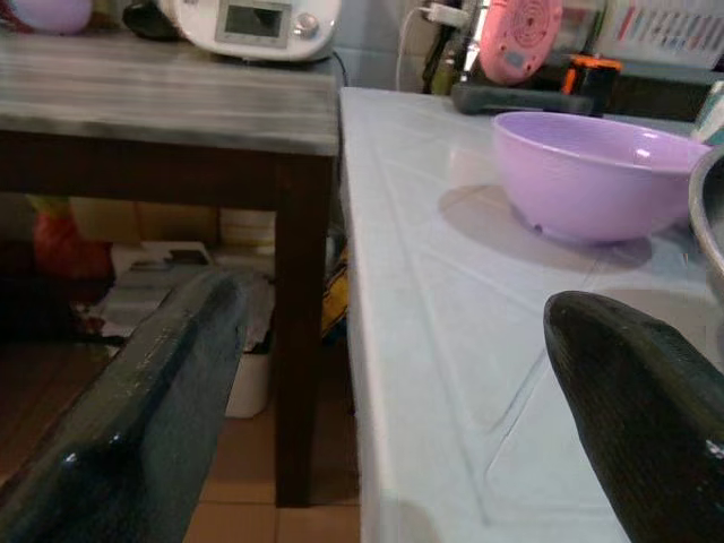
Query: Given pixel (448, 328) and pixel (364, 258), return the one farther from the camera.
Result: It would be pixel (364, 258).
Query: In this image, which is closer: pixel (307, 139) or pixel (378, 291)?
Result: Pixel (378, 291).
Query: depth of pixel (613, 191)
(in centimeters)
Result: Pixel (613, 191) sits about 25.4 centimeters away.
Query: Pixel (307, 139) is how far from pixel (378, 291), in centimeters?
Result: Best guess: 26.9 centimeters.
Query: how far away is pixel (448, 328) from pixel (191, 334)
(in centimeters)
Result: ~15.3 centimeters
